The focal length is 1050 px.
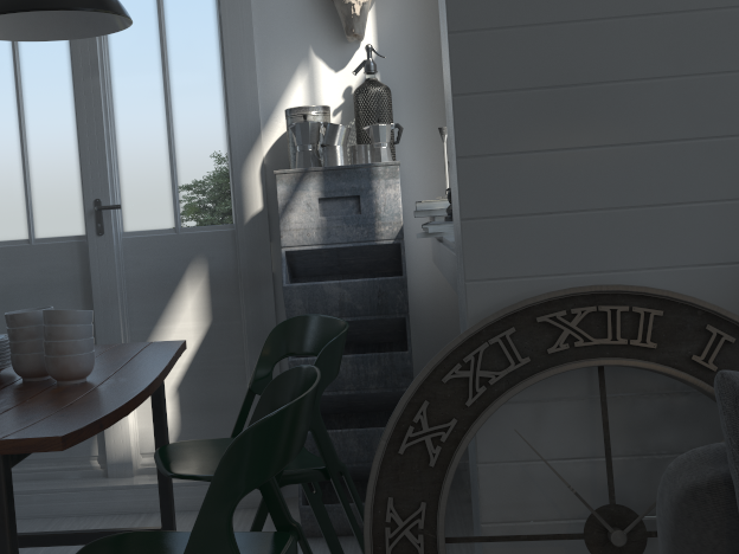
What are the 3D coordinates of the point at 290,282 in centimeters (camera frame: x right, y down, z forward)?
(-33, 2, 442)

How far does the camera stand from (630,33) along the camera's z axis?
2.50 meters

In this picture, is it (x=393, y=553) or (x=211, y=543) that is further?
(x=393, y=553)

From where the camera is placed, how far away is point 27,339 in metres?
2.97

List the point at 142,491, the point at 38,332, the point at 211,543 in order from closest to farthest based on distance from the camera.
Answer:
1. the point at 211,543
2. the point at 38,332
3. the point at 142,491

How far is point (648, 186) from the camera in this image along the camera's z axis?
2.52 m

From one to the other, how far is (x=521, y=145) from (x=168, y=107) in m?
2.77

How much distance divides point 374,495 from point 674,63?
4.03 ft

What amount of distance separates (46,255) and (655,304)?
334 cm

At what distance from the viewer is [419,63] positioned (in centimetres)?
483

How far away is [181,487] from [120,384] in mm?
2089

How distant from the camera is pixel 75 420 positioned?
7.71ft

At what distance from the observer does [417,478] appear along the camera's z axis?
247 centimetres

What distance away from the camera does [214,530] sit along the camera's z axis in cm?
201

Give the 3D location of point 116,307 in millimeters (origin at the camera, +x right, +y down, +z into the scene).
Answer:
(-1201, 144, 4919)

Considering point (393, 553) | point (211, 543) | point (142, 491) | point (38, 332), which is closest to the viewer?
point (211, 543)

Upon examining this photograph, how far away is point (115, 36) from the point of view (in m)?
4.90

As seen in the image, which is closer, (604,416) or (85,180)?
(604,416)

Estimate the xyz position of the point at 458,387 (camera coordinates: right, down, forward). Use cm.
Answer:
(21, 26, 249)

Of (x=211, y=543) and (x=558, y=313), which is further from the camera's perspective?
(x=558, y=313)

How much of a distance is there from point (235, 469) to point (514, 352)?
0.79 meters

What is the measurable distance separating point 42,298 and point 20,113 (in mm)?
900

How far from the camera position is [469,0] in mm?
2497
